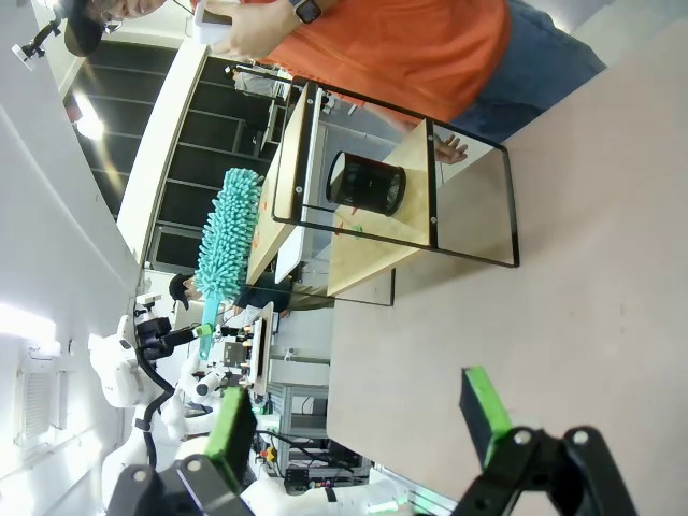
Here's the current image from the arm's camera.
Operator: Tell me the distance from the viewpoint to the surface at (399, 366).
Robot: 0.81 meters.
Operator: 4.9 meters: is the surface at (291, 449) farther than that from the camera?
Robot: No.
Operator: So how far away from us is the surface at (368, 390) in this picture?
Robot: 0.94 meters.
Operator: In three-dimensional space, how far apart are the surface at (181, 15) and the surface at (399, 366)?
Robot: 6.25 meters.
